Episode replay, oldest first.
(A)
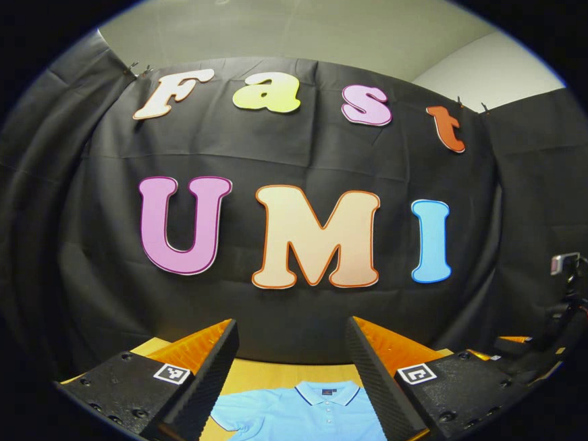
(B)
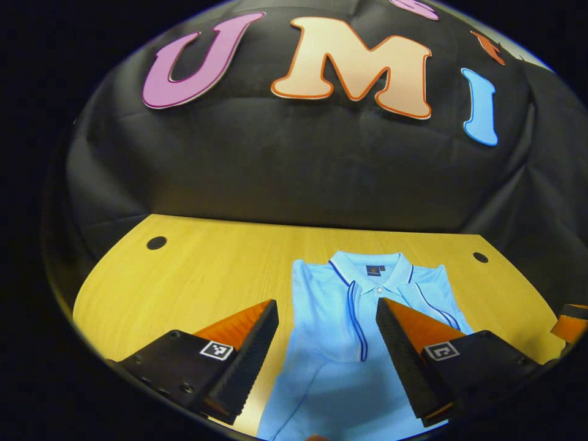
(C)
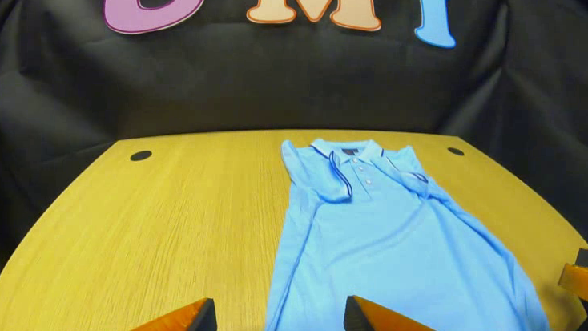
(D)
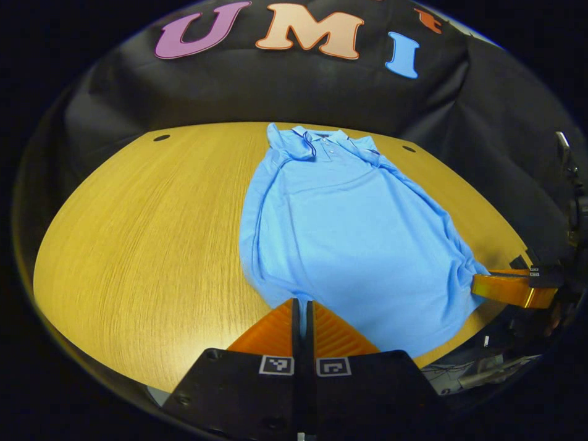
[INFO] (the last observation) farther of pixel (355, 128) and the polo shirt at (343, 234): pixel (355, 128)
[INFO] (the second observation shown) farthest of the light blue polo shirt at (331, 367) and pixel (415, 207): pixel (415, 207)
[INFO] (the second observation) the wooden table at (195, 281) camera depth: 28 centimeters
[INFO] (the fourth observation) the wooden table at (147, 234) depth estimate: 19 centimeters
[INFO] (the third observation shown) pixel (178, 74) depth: 54 centimeters
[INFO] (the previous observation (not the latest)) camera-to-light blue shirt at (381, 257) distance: 27 centimeters
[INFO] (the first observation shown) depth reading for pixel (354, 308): 52 centimeters
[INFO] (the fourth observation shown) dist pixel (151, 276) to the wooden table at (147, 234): 7 centimeters
